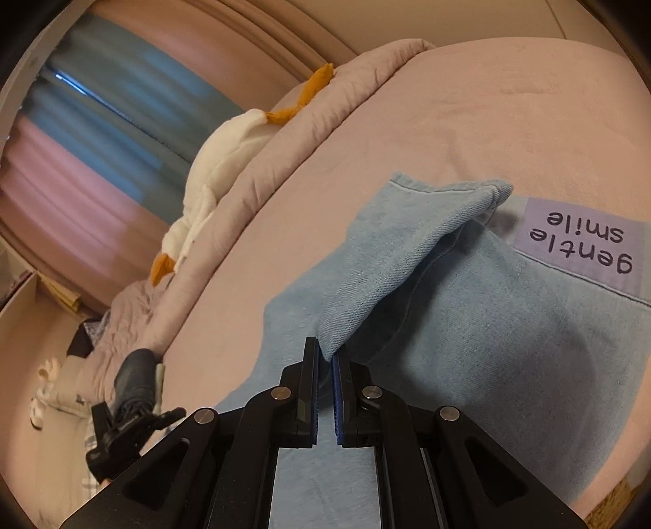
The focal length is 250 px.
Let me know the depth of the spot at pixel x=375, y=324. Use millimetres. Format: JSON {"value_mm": 148}
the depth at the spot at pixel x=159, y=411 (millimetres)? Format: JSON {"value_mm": 482}
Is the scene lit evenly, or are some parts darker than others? The lighting is uneven, with soft light on the bed and darker areas around the edges.
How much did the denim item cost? Can't tell from the photo.
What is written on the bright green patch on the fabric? The patch is pale purple, not bright green, and it reads "gentle reminder".
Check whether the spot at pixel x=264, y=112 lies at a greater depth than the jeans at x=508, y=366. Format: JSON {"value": true}
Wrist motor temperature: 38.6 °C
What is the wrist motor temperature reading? 38.6 °C
